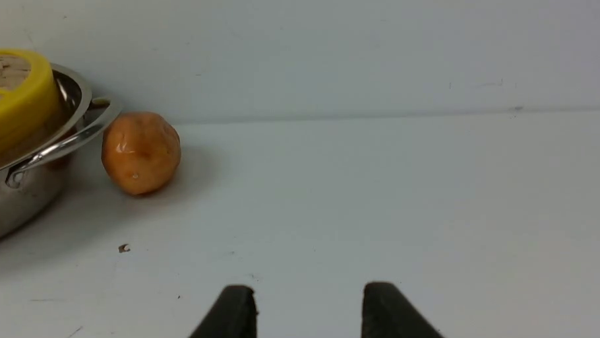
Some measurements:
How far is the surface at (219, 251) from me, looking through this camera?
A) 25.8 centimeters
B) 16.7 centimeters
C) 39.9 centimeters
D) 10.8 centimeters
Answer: C
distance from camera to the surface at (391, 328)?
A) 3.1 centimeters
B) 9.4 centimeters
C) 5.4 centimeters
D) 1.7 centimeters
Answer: B
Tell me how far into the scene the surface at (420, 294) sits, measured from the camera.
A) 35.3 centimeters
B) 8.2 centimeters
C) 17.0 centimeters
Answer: A
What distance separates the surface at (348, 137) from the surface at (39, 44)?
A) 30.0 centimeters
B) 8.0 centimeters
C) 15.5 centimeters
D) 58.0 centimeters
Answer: A
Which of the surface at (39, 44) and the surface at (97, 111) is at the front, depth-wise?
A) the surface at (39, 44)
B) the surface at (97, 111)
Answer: B
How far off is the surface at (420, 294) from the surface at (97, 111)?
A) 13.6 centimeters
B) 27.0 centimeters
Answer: B
